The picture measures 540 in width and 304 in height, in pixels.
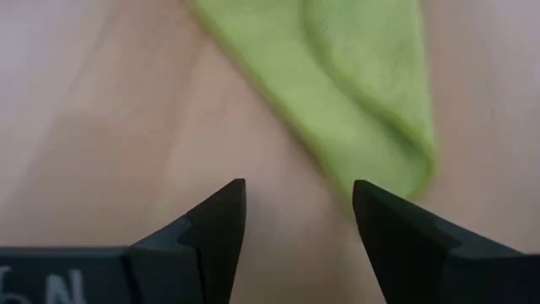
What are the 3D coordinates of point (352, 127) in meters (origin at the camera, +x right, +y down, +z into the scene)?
(0.039, -0.012, 0.129)

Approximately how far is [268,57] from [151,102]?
0.192 ft

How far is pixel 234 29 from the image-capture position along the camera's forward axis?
0.443 ft

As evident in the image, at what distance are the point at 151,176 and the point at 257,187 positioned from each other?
4.1 centimetres

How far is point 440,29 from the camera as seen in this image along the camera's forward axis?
0.17 m

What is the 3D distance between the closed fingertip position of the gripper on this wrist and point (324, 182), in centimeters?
1.7

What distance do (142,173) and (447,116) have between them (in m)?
0.15

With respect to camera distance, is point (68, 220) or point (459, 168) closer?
point (68, 220)

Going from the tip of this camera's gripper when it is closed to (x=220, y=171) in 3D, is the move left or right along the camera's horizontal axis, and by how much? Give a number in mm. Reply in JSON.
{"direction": "left", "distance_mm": 30}

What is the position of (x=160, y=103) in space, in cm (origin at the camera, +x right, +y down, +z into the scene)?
(-4.6, -2.1, 11.6)

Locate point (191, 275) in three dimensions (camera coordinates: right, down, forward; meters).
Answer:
(-0.017, 0.027, 0.060)

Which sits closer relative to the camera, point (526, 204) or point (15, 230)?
point (15, 230)

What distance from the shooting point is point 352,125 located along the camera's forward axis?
13.0cm

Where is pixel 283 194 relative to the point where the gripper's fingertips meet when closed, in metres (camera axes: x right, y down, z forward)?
(-0.005, -0.001, 0.004)

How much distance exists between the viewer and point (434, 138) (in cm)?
13.6

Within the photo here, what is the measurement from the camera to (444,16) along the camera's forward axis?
169 millimetres

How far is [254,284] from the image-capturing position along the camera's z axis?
3.94 inches

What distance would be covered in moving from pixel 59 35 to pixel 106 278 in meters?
0.13

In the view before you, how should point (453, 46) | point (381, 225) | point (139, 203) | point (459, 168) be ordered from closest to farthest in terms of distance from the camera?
1. point (381, 225)
2. point (139, 203)
3. point (459, 168)
4. point (453, 46)

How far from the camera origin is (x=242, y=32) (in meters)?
0.14

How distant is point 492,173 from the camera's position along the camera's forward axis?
137 millimetres

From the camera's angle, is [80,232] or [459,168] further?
[459,168]

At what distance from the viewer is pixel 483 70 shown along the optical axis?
6.33 inches

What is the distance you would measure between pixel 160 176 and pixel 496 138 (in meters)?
0.17

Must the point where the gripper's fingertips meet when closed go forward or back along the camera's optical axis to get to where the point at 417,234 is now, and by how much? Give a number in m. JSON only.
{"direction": "back", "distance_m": 0.042}

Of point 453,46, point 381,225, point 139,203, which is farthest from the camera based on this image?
point 453,46

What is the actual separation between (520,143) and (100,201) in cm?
20.4
